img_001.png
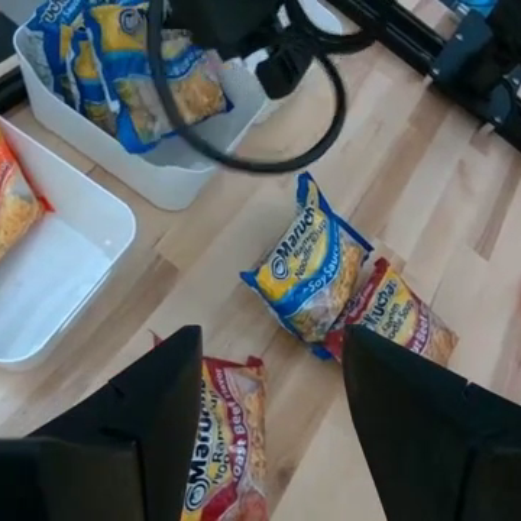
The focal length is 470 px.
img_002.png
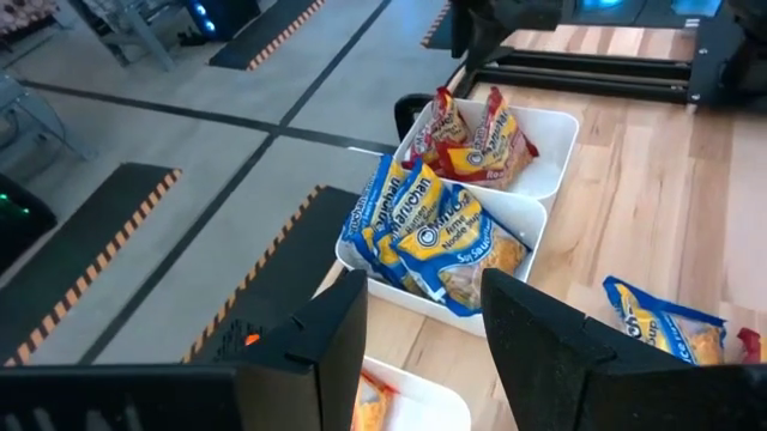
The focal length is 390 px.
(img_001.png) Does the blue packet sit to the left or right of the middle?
left
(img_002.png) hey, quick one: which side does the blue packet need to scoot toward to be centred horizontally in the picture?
left
